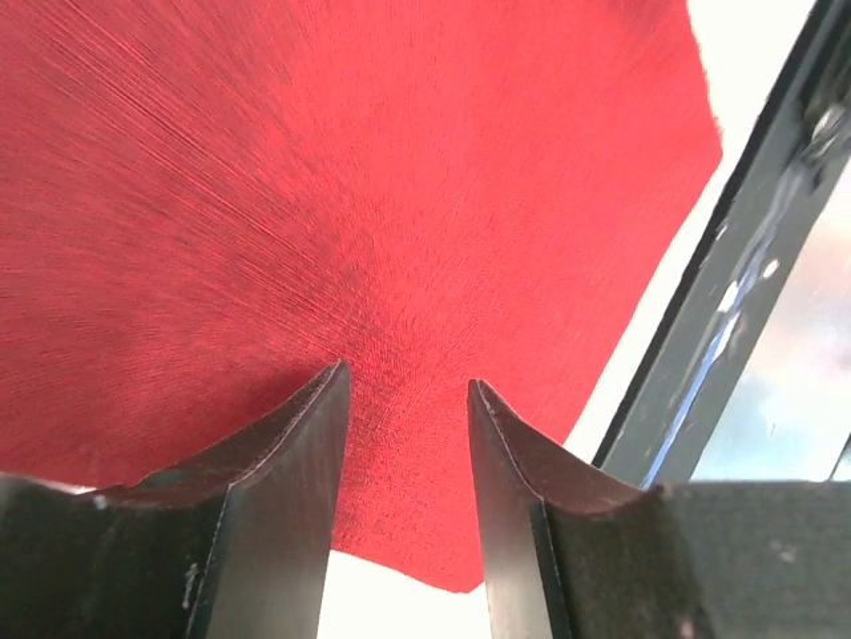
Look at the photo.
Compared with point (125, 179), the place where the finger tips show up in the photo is lower.
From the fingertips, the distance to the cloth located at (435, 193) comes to 6.8 cm.
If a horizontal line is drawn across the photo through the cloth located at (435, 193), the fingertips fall below it.
